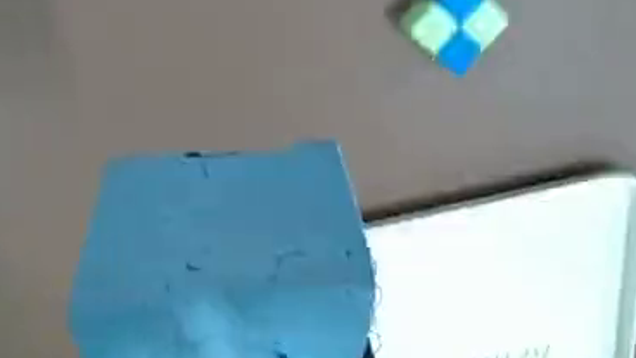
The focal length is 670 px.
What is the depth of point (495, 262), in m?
0.436
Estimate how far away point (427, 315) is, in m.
0.451
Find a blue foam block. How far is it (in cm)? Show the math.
Location: (222, 312)
Edge pixels: (76, 338), (370, 316)
Size in pixels = sqrt((370 - 76)**2 + (338 - 316)**2) = 295 px
True size ~ 5.6 cm
Depth = focal length * true size / size in pixels = 670 * 5.6 / 295 = 12.7 cm
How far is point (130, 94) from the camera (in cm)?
35.2
